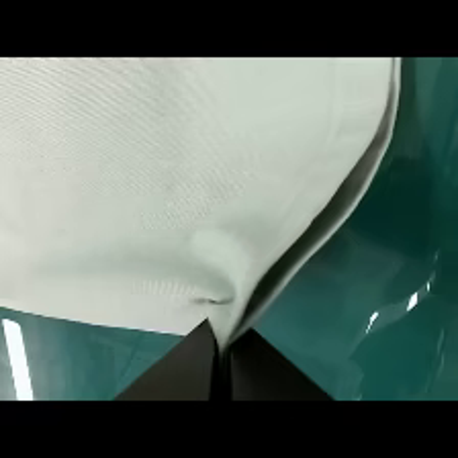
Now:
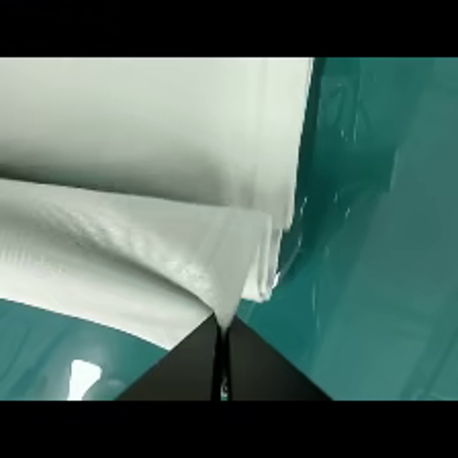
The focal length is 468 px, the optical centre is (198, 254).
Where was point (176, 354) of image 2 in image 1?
on the gripper
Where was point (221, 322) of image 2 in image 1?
on the gripper
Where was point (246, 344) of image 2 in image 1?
on the gripper
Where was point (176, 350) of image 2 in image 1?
on the gripper
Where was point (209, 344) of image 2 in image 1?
on the gripper
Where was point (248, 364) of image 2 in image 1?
on the gripper
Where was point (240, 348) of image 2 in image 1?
on the gripper
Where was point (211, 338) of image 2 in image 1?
on the gripper
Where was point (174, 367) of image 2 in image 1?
on the gripper
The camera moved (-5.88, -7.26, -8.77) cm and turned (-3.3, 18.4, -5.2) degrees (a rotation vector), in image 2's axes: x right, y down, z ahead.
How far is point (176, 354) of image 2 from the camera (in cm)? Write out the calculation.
Match in image 1: it moves with the camera, so can't triangulate
Estimated depth ≈ 12.8 cm
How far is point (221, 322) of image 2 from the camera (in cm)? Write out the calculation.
Match in image 1: it moves with the camera, so can't triangulate
Estimated depth ≈ 15.8 cm
